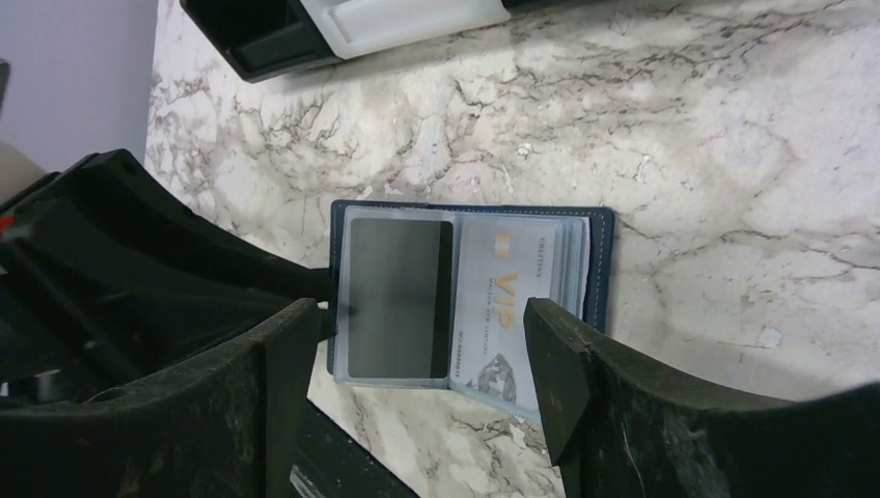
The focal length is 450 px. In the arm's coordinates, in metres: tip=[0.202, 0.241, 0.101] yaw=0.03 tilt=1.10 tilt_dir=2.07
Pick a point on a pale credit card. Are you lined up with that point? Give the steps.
Pale credit card: pixel (509, 244)
Where the gripper would land if lowered vertically: (552, 296)
Gap right in the picture ≈ -0.014 m
Gap up in the picture ≈ 0.025 m
Picture right, in the arm's axes = (cos(yaw), sin(yaw)) = (cos(0.03), sin(0.03)) = (1.000, 0.030)
Picture up, in the arm's axes = (-sin(yaw), cos(yaw)) = (-0.030, 1.000)
Move = gap right · picture right + gap up · picture up = -0.014 · (1.000, 0.030) + 0.025 · (-0.030, 1.000) = (-0.015, 0.025) m
New position = tip + move = (0.202, 0.241) + (-0.015, 0.025) = (0.187, 0.266) m
Length of the move = √((-0.015)² + 0.025²) = 0.029 m
Lined up (within 0.02 m)? 0.029 ≥ 0.02, so no
